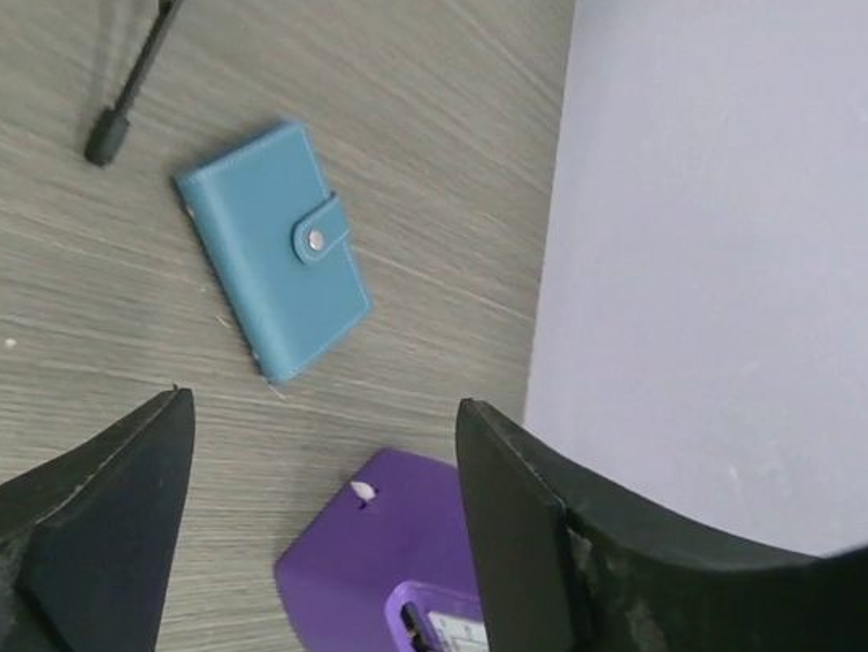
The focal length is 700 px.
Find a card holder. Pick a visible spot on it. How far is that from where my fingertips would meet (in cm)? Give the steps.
Where the fingertips would meet: pixel (317, 409), depth ≈ 14.9 cm
Card holder: pixel (268, 213), depth ≈ 31.8 cm
Forward = object depth - fingertip depth = 31.8 - 14.9 = 16.9 cm
Right of the fingertips ≈ -2.6 cm
Down from the fingertips ≈ -7.0 cm
Distance = √(forward² + right² + down²) = √(16.9² + (-2.6)² + (-7.0)²) = 18.5 cm
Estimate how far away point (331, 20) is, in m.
0.37
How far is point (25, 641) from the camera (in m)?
0.07
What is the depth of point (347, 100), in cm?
38.2
